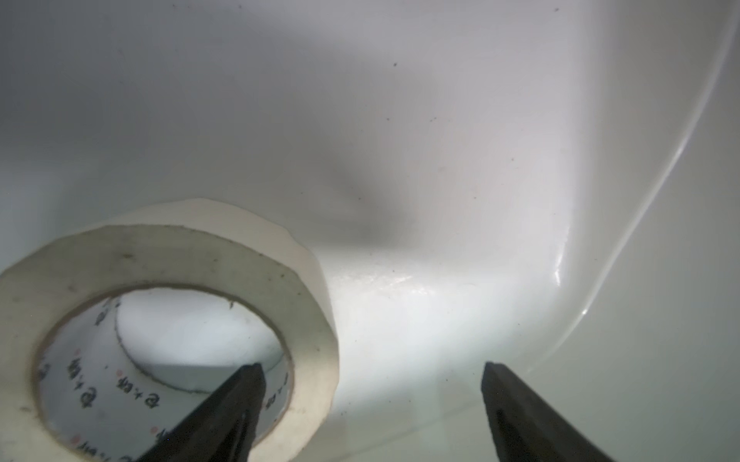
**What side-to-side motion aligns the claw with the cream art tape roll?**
The left-right offset of the cream art tape roll with respect to the end effector is 6.0 centimetres to the left.

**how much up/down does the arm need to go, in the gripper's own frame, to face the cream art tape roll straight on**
According to the wrist camera, the cream art tape roll sits relative to the claw's center line at 3.7 centimetres up.

